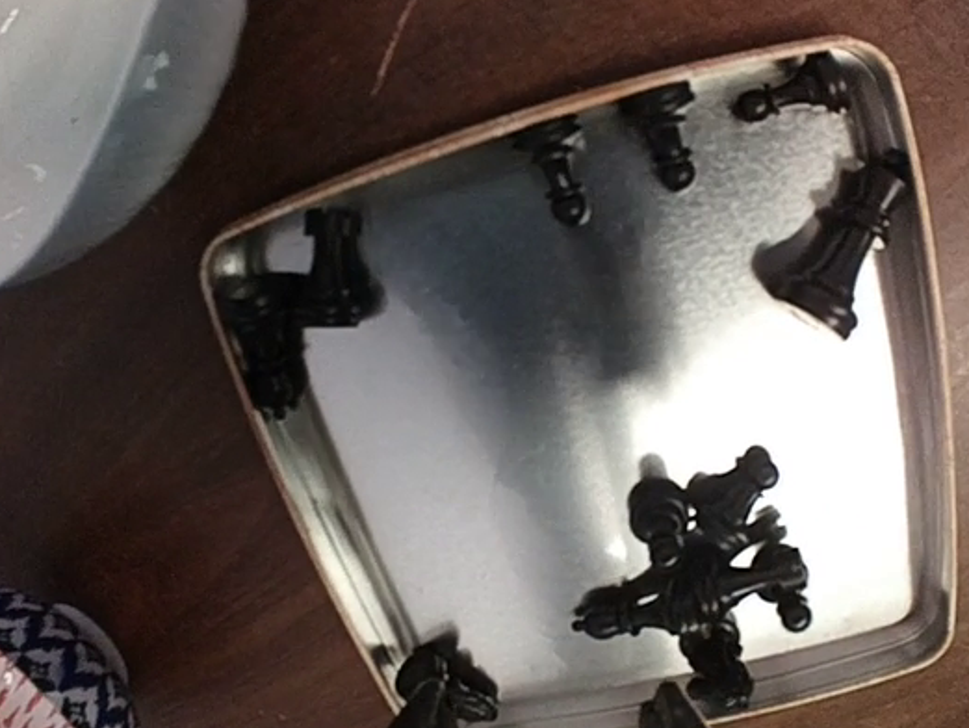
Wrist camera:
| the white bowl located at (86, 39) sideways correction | left: 0.077 m |
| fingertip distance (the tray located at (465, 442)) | 0.078 m |
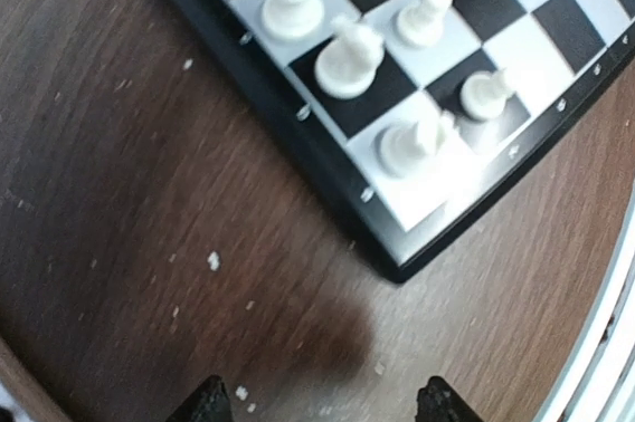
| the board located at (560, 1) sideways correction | right: 0.100 m |
